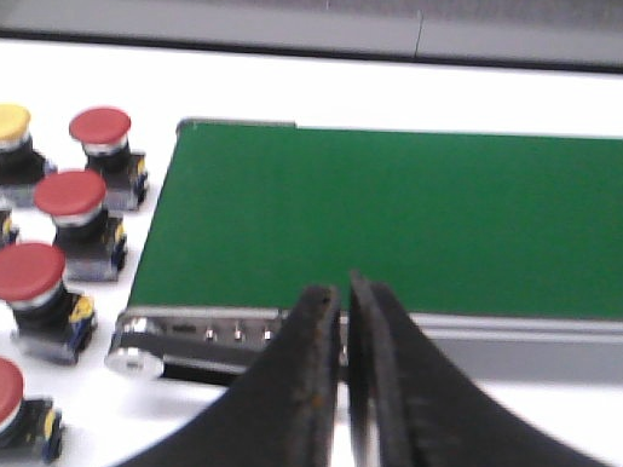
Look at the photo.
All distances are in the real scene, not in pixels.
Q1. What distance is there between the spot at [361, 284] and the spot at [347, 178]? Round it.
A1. It's about 25 centimeters.

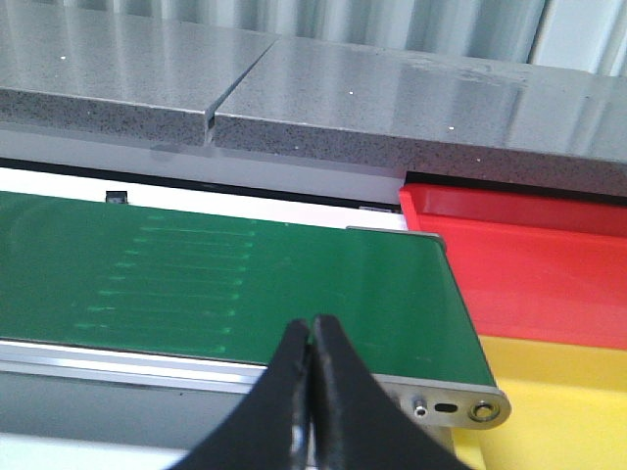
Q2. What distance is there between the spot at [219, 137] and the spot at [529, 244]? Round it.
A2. It's about 35 centimeters.

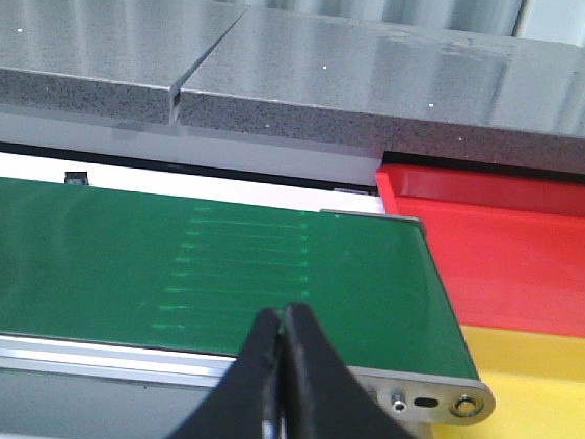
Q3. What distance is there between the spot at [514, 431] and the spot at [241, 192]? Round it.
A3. It's about 33 centimeters.

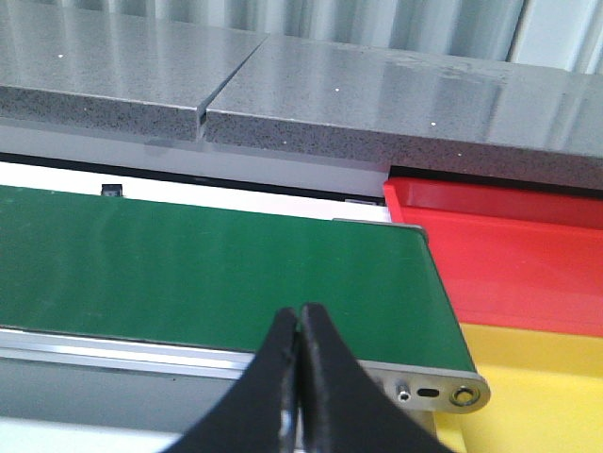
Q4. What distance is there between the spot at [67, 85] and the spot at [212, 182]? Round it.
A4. It's about 19 centimeters.

